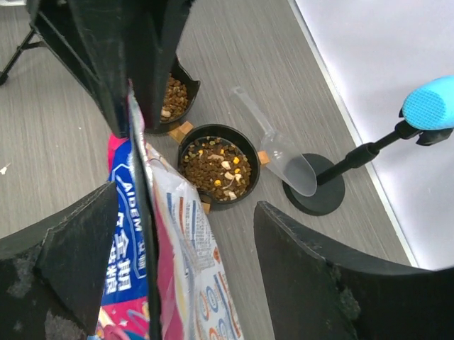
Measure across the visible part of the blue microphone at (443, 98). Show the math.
Real span ≈ 4.3 cm
Endpoints: (441, 77), (448, 128)
Span in the image = √((448 - 441)² + (128 - 77)²) = 51 px
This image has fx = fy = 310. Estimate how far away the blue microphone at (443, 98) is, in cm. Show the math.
Distance = focal length · real span / span in the image = 310 · 4.3 / 51 = 26.1 cm
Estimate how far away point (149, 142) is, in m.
0.504
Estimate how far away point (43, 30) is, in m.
0.163
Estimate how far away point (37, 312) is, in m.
0.082
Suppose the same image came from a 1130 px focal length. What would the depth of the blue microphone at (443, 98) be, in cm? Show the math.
Distance = focal length · real span / span in the image = 1130 · 4.3 / 51 = 95.3 cm
